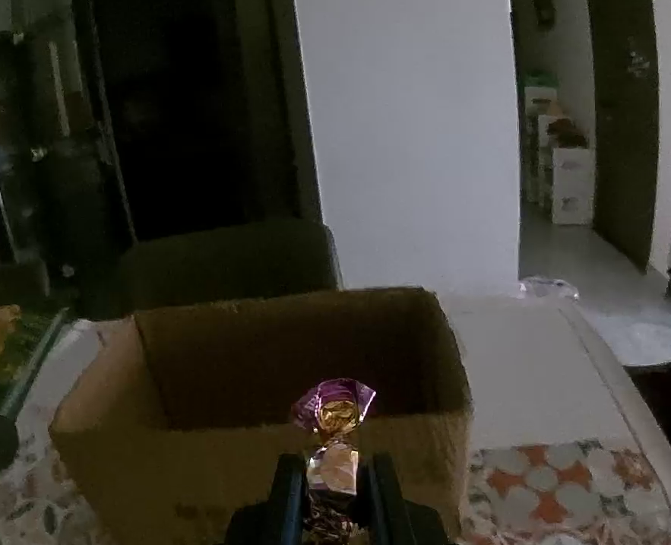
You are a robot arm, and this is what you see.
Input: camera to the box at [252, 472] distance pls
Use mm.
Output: 209 mm.
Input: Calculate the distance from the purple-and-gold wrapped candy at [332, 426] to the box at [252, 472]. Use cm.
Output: Estimated: 11.3 cm.
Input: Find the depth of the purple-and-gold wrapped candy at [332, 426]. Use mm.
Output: I'd say 119 mm.
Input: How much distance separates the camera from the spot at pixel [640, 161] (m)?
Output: Its depth is about 2.308 m.
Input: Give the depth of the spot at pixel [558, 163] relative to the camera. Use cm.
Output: 303.7 cm, roughly.
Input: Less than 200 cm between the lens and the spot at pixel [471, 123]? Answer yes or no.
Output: Yes.
